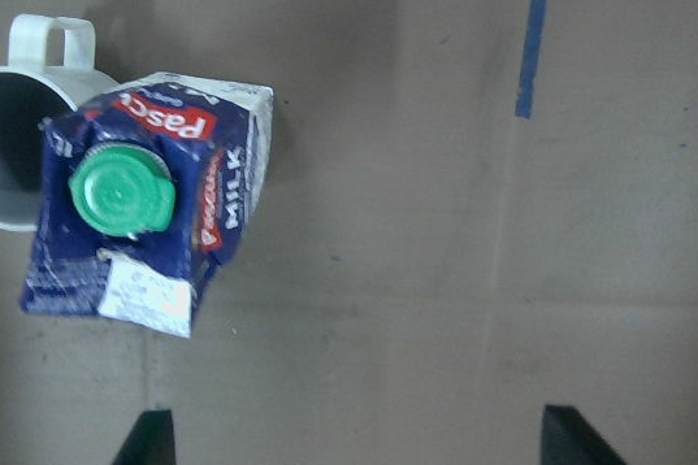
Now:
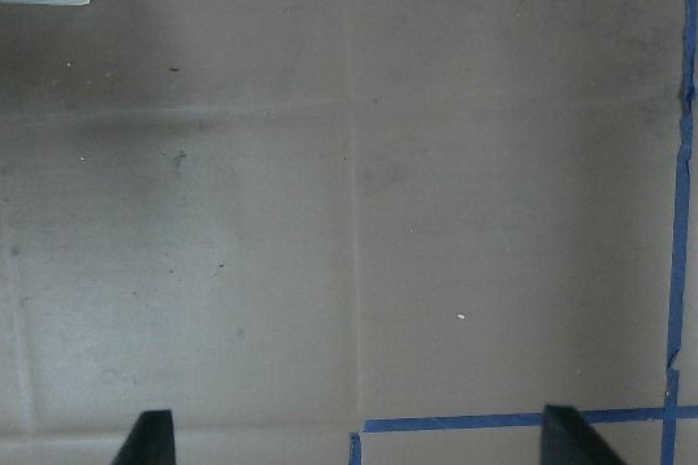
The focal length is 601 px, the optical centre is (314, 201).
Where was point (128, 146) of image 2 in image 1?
[280, 323]
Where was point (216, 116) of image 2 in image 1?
[371, 303]
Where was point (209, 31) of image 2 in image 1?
[376, 226]
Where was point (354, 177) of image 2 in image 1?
[495, 365]
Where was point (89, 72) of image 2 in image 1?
[250, 254]
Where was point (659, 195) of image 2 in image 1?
out of view
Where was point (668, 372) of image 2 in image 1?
out of view
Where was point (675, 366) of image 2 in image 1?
out of view
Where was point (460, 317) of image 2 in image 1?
out of view
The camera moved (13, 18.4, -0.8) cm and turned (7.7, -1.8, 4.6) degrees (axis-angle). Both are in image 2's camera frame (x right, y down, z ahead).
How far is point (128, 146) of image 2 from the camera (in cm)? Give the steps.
Match in image 1: (280, 323)
Lens distortion: small
Without the rotation = (280, 323) rotated by (-7.7, 1.8, -4.6) degrees = (312, 411)
Parallax in y = 411 − 146 = 265 px
Pixels from centre = 411 − 201 = 210 px
Depth = (focal length × move down − pixels from centre × move ahead) / parallax = (601 × 18.4 − 210 × (-0.8)) / 265 = (11058.4 − (-168)) / 265 = 11226.4 / 265 = 42.4 cm
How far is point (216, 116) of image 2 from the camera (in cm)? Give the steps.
Match in image 1: (371, 303)
Lens distortion: small
Without the rotation = (371, 303) rotated by (-7.7, 1.8, -4.6) degrees = (404, 383)
Parallax in y = 383 − 116 = 267 px
Pixels from centre = 383 − 201 = 182 px
Depth = (focal length × move down − pixels from centre × move ahead) / parallax = (601 × 18.4 − 182 × (-0.8)) / 267 = (11058.4 − (-145.6)) / 267 = 11204 / 267 = 42.0 cm
